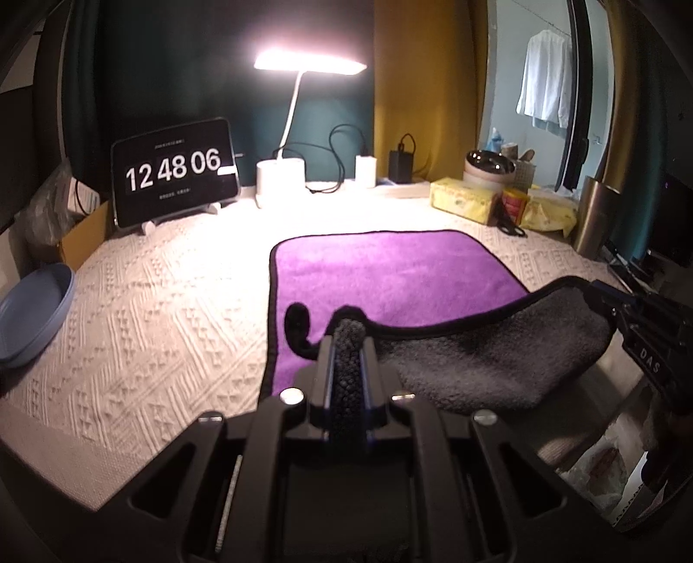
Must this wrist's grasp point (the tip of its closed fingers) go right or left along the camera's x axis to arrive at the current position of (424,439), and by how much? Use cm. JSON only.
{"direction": "right", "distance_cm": 2.1}

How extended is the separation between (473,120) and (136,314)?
728 millimetres

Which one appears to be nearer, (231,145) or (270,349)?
(270,349)

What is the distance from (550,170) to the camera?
164.1 cm

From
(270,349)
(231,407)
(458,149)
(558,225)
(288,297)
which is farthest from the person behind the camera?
(458,149)

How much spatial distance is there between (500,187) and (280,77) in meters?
0.497

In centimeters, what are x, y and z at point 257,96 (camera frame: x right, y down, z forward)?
(-17.4, -36.8, 41.7)

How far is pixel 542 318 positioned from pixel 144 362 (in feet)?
1.093

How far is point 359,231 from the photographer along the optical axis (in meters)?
0.386

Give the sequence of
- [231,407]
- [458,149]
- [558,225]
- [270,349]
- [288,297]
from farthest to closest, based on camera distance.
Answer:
[458,149] > [558,225] > [288,297] > [270,349] > [231,407]

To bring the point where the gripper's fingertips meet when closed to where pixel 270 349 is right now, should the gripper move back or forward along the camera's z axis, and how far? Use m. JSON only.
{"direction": "forward", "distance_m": 0.074}

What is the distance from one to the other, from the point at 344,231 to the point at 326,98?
29.5 centimetres

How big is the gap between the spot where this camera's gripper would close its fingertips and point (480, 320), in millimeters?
101

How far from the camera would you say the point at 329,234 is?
0.370 m

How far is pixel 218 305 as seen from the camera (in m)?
0.245

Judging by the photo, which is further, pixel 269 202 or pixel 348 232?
pixel 269 202

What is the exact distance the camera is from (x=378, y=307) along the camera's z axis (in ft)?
0.812

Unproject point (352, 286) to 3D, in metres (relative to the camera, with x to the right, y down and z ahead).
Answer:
(0.008, 0.006, 0.273)

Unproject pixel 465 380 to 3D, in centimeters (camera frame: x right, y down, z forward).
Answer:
(6.5, 5.3, 12.4)

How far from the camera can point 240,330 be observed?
0.221m

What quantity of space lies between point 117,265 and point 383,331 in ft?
1.267

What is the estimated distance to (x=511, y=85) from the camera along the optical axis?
1.532 metres

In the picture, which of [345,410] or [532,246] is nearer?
[345,410]

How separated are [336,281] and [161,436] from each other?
0.221 metres

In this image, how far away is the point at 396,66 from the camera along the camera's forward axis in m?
0.417

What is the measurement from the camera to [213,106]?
0.404 m

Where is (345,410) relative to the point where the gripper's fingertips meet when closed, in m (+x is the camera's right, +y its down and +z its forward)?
(0.001, 0.023, -0.023)
